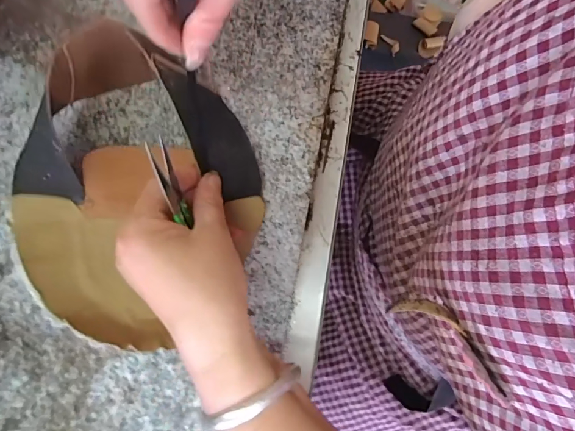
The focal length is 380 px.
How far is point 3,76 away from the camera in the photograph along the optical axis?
1.029ft

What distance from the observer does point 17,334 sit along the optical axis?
0.293 m

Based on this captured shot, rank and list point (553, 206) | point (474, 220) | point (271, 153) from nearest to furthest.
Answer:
point (553, 206), point (474, 220), point (271, 153)

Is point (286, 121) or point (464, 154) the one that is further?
point (286, 121)

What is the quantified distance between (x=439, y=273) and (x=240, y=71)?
0.217m

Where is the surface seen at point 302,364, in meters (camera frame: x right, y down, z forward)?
(0.013, 0.116, 0.306)

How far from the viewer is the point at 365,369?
44.6cm

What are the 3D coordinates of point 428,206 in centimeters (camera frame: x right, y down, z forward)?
(9.3, -0.6, 24.7)

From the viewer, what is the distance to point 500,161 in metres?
0.168

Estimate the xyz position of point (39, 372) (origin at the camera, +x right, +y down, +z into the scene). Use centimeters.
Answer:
(-17.6, 11.1, 28.9)

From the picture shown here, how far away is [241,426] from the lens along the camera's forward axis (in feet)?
0.674

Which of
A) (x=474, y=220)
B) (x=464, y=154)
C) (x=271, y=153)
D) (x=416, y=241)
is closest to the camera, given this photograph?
(x=474, y=220)

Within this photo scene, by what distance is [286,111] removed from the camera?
302 mm

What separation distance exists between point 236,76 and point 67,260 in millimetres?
182

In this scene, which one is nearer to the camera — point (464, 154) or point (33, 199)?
point (464, 154)

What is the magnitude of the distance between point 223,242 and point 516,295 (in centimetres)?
15.3

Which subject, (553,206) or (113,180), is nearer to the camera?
(553,206)

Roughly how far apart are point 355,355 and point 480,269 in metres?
0.317

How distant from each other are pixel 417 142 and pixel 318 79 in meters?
0.105

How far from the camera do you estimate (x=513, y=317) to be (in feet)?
0.517

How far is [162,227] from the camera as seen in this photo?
0.730ft

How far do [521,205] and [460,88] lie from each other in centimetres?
8.5

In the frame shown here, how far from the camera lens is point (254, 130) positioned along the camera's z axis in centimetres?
30.1
